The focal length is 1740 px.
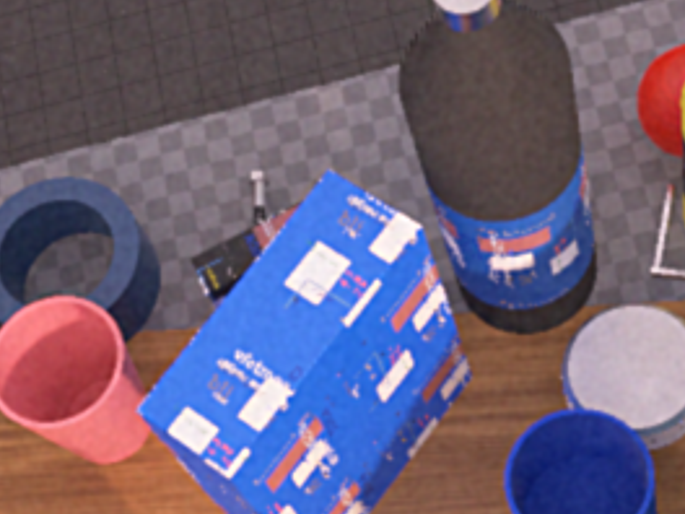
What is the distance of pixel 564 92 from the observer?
867 millimetres

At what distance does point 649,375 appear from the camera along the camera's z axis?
3.299 feet

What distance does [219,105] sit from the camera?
84.24 inches

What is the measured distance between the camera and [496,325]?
106.8 cm

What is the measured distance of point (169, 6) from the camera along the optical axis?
2.215 metres

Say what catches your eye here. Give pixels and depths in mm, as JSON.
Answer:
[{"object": "bottle", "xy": [502, 151], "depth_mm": 864}, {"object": "can", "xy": [639, 369], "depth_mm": 1008}]

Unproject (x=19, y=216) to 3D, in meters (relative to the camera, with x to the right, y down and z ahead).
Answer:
(-0.203, -0.025, 1.118)

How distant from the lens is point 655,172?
1.102 meters

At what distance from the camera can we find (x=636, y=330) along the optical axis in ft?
3.342

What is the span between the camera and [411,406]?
1.001 metres
